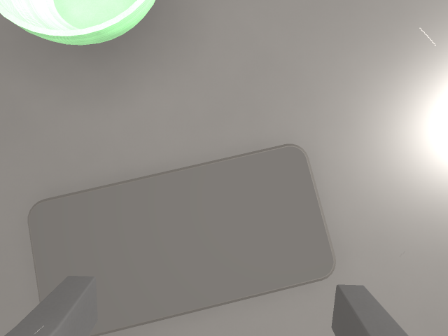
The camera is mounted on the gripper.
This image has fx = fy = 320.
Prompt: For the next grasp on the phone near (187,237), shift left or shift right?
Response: Left!

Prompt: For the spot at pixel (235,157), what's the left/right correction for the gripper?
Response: That's 9 mm right.

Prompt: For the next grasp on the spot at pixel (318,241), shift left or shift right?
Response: The spot at pixel (318,241)? right.

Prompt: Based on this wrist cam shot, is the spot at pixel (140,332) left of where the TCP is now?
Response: yes

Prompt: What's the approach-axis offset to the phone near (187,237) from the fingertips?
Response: 64 mm along the approach axis.

